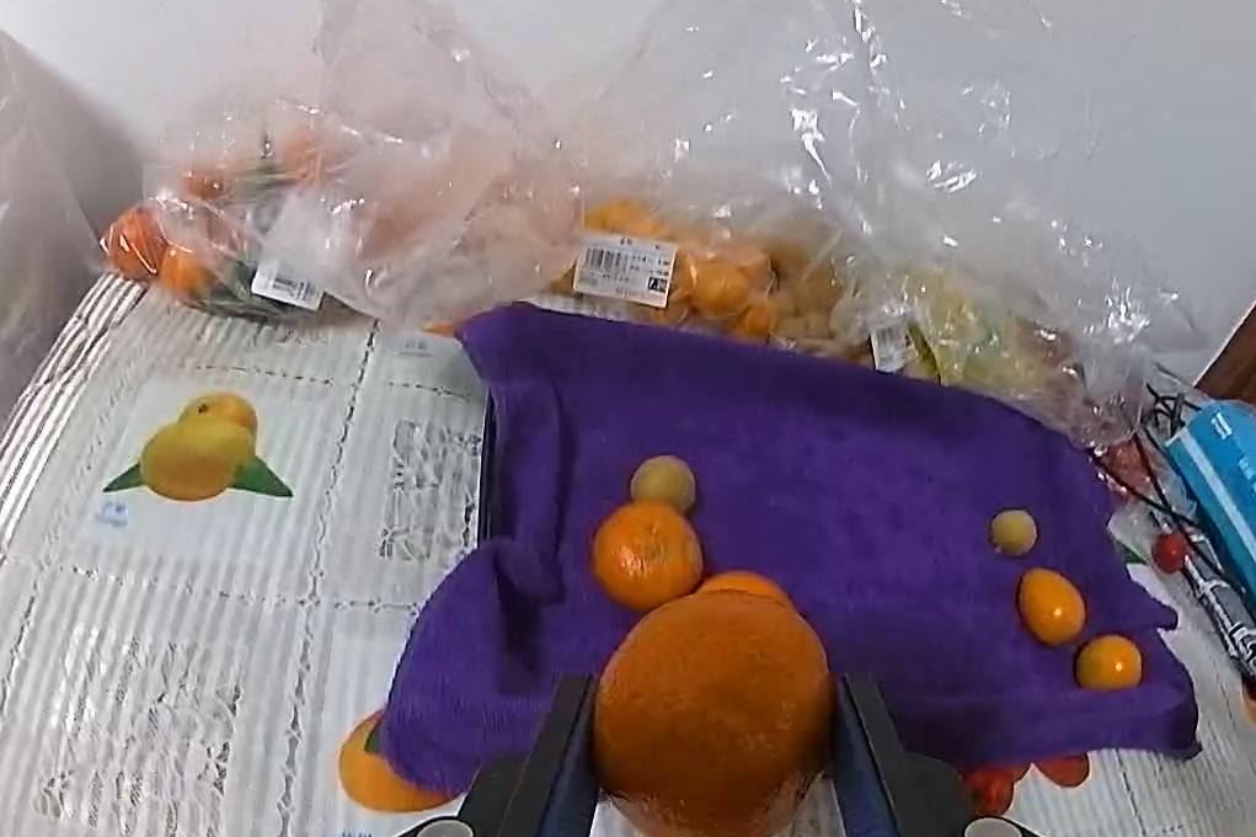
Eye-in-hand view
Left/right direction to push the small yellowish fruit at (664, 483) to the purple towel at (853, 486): right.
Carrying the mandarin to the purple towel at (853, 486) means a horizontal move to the right in the frame.
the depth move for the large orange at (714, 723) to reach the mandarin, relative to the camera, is farther
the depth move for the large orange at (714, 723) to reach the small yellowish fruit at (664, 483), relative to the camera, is farther
